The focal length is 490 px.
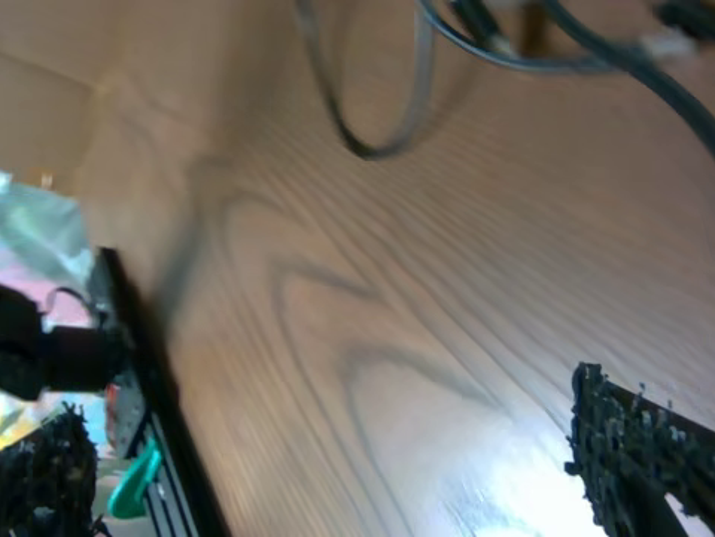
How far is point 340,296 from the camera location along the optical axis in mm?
284

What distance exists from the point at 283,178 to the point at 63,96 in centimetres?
68.0

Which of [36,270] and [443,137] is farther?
[36,270]

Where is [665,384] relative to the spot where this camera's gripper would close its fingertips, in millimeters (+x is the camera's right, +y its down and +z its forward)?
(109, 3, 72)

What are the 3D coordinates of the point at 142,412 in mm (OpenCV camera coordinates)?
(-179, 119, 385)

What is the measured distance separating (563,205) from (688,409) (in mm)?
83

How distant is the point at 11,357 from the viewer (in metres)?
0.371

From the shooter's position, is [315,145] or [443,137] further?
[315,145]

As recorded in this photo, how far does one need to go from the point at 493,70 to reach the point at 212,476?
31.9 cm

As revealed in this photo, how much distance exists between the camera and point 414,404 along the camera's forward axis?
0.233m

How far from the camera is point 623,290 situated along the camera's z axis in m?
0.181

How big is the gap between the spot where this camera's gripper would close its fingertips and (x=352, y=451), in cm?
17.3

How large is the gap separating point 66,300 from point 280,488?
1.270 ft

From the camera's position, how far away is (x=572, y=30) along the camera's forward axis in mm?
212

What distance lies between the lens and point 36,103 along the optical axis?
77.4 centimetres

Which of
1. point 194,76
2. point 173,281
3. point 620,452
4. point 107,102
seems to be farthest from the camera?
point 107,102

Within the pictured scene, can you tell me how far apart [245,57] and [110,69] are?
0.512m

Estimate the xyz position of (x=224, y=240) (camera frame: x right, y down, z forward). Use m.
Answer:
(-0.112, -0.023, 0.397)

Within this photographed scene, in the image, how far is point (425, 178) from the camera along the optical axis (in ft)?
0.836

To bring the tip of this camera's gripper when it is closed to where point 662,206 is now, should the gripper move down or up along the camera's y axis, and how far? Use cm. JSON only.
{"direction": "up", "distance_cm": 5.6}

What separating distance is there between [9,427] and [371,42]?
1225 mm

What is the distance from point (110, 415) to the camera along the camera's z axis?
1.408 ft

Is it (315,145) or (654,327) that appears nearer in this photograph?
(654,327)

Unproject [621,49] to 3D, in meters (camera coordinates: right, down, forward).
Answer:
(0.102, -0.085, 0.196)

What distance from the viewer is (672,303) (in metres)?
0.169

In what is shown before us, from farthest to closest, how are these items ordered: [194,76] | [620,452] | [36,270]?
1. [36,270]
2. [194,76]
3. [620,452]

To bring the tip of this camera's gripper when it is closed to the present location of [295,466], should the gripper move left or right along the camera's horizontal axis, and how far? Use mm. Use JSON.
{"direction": "left", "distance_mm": 28}
